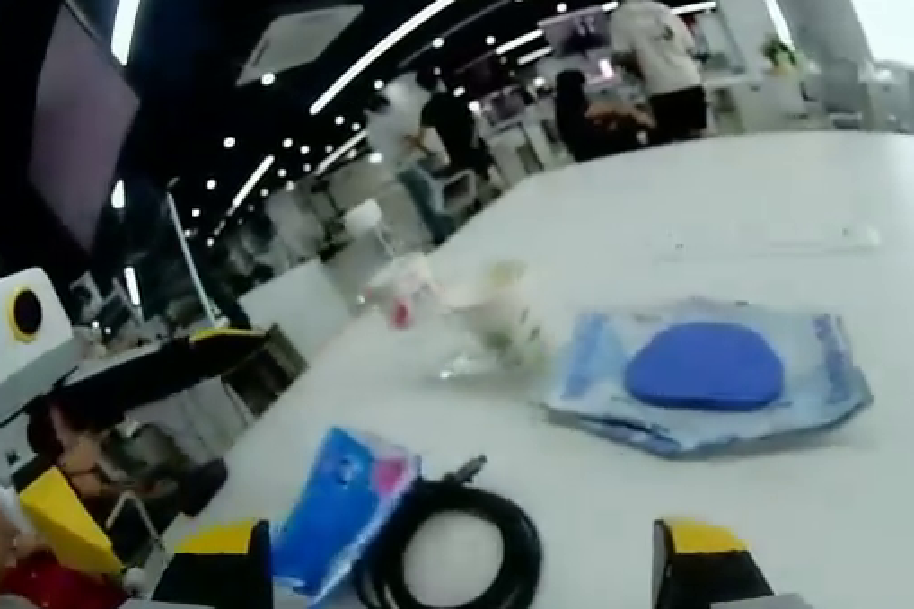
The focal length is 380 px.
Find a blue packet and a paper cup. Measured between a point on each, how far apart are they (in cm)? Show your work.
Blue packet: pixel (361, 478), depth ≈ 25.3 cm
Paper cup: pixel (489, 304), depth ≈ 26.8 cm
Gap in the image plane ≈ 15.2 cm
Depth gap = 26.8 − 25.3 = 1.5 cm
Distance = √(gap in the image plane² + depth gap²) = √(15.2² + 1.5²) = 15.3 cm
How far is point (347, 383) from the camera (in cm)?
46.3
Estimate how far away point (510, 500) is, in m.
0.219
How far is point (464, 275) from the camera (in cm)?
57.0
